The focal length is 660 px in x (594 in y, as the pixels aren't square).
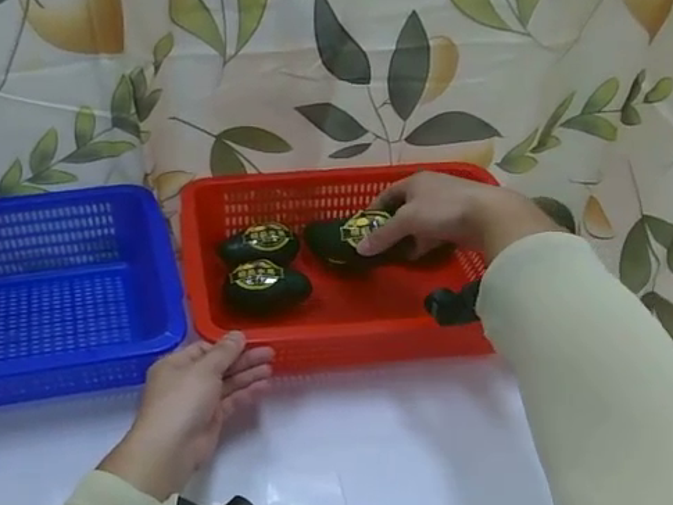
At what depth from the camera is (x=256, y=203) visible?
760 millimetres

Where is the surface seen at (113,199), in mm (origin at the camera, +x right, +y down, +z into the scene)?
(-244, -66, 709)

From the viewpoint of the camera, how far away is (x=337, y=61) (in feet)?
2.194

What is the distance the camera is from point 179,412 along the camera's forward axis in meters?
0.457

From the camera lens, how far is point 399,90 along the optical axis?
0.718 metres

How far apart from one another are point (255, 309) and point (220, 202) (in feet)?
0.467

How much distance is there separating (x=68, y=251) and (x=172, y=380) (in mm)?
316

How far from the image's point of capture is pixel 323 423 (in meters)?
0.621

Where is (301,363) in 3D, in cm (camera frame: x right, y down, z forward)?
(-3.5, 12.5, 67.5)

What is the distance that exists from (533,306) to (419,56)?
353mm

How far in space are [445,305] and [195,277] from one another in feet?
0.748

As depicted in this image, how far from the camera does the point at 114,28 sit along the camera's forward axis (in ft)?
1.939

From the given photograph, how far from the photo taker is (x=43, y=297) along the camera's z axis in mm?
692

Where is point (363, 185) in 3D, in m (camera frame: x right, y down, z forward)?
(0.029, -0.084, 0.783)

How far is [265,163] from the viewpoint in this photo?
0.743 meters

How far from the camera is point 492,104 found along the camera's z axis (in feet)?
2.468

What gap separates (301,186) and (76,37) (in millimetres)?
299
